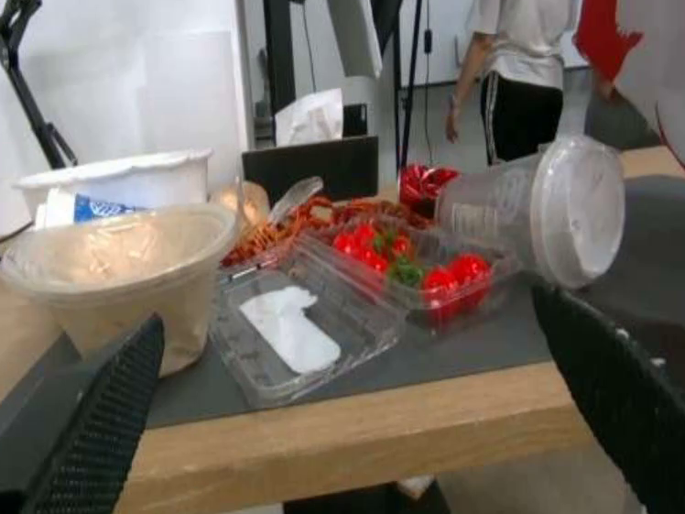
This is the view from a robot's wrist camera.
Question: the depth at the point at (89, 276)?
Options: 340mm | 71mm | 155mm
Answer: 340mm

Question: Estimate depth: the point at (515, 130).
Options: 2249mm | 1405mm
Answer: 2249mm

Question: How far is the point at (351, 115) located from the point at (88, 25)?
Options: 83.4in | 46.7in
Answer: 83.4in

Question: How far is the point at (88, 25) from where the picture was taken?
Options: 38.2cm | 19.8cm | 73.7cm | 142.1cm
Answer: 73.7cm

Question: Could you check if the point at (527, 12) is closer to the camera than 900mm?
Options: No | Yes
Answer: No

